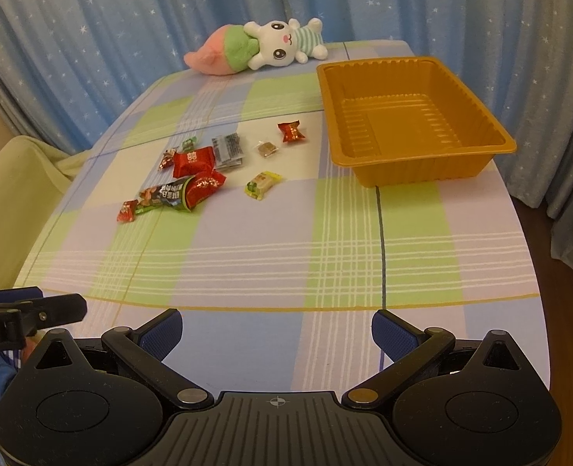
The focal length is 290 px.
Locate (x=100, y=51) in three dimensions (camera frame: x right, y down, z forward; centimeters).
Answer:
(-69.6, -70.0, 78.1)

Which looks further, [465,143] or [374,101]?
[374,101]

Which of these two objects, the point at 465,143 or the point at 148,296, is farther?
the point at 465,143

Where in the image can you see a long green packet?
[165, 198]

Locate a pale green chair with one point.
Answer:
(2,206)

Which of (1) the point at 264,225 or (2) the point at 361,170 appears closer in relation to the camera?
(2) the point at 361,170

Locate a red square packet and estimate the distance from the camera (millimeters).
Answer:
(193, 161), 411 millimeters

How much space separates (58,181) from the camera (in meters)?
1.13

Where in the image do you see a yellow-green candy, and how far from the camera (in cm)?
(261, 184), 36.3 cm

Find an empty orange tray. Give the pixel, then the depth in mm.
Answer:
(426,171), 295 mm

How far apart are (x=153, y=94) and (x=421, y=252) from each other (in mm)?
829

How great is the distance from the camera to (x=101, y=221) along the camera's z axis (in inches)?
16.60

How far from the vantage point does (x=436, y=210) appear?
293mm

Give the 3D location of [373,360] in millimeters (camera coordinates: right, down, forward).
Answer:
(73, 105, 218)

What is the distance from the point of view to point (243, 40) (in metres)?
0.58

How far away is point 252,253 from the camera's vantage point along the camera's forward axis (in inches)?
12.34

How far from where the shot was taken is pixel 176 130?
54.0 centimetres

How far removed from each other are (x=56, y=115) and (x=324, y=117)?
137.4cm

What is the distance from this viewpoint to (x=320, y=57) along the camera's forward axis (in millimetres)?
607

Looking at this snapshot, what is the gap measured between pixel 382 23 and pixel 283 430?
0.93 meters

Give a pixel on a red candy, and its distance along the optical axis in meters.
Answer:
(292,131), 0.415 meters

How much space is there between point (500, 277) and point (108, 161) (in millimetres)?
712

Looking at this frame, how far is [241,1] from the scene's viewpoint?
2.383 feet
